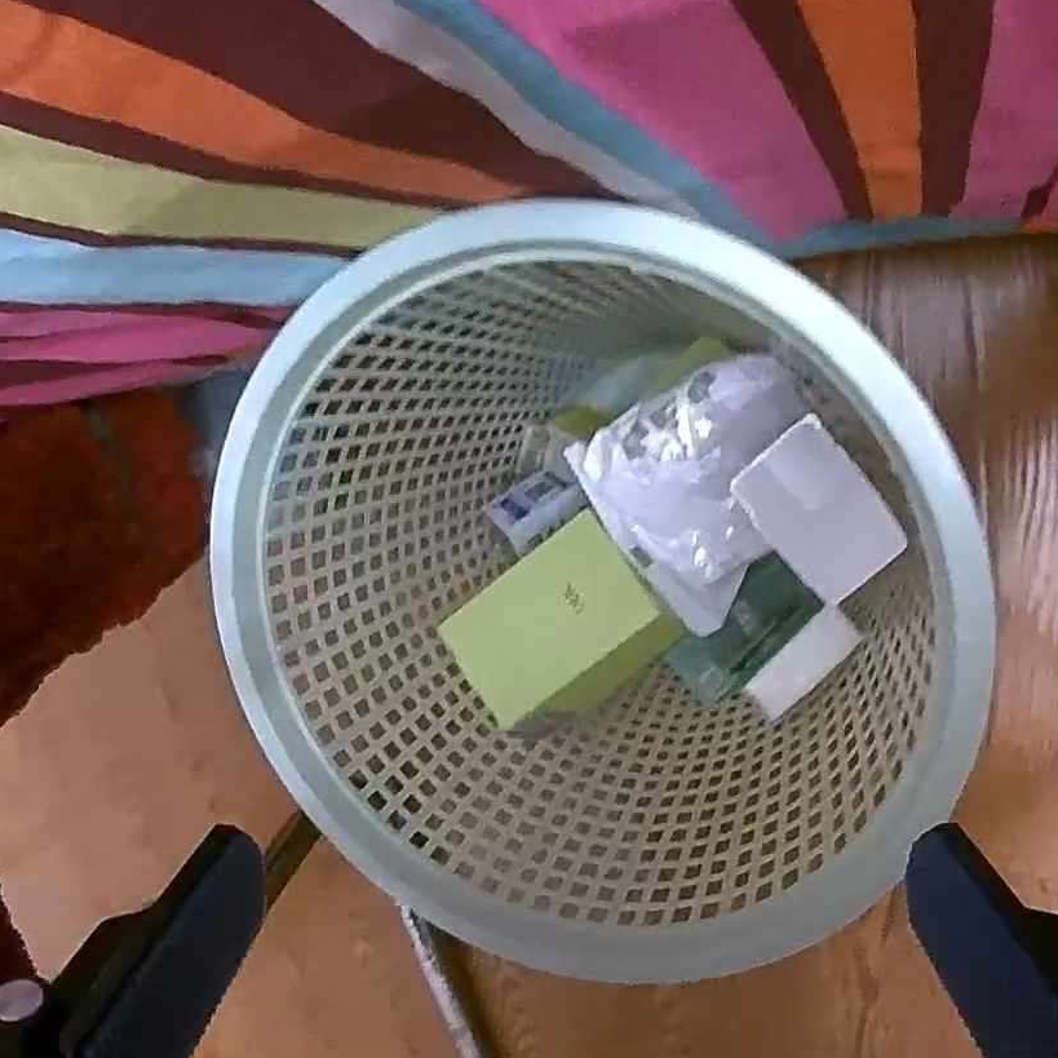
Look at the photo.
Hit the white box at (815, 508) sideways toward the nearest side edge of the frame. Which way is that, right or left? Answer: Right.
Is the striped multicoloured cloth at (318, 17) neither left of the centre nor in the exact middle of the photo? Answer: No.
